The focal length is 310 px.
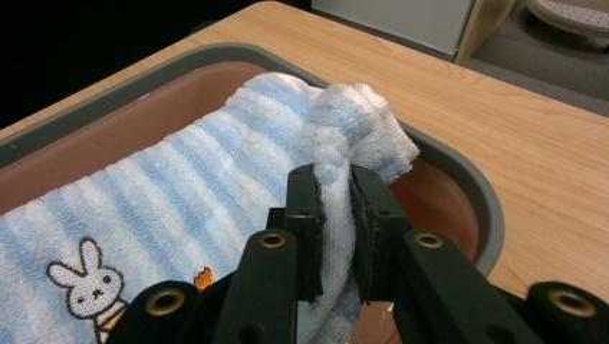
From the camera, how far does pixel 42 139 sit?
15.5 cm

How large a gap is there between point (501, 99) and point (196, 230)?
287mm

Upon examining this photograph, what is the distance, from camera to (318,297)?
84 millimetres

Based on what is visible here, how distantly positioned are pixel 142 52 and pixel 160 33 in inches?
4.10

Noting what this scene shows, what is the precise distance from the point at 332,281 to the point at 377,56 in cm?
29.9

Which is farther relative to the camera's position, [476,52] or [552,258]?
[476,52]

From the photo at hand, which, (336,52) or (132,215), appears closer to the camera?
(132,215)

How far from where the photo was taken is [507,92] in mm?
285

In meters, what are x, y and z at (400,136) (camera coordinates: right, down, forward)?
(0.037, -0.014, 0.119)

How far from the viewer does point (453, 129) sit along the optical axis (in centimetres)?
25.8

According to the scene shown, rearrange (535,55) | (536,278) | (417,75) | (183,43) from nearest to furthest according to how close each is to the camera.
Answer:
(536,278) → (417,75) → (183,43) → (535,55)

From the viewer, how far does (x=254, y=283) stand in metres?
0.06

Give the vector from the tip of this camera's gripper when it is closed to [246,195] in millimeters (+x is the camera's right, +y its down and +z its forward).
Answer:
(-31, 1, 8)

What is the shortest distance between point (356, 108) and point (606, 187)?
0.22 meters

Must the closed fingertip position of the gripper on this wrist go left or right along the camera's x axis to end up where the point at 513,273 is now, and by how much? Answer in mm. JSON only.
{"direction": "right", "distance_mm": 115}

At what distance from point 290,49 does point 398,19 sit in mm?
1113

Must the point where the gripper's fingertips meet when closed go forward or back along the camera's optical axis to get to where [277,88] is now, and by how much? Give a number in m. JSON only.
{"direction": "forward", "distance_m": 0.037}

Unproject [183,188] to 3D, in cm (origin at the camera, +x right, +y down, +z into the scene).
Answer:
(-4.8, 0.6, 12.5)

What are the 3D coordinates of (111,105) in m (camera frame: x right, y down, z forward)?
(-0.105, -0.037, 0.170)

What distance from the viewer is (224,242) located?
111 millimetres

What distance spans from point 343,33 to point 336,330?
1.136 ft

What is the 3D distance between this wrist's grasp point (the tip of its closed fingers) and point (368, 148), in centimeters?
2.3

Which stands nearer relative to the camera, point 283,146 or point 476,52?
point 283,146

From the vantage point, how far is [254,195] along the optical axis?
0.390 ft

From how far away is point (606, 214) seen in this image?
0.20m

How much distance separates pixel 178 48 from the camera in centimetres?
36.7

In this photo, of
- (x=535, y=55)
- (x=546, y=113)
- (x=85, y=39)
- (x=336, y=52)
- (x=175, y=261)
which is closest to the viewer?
(x=175, y=261)
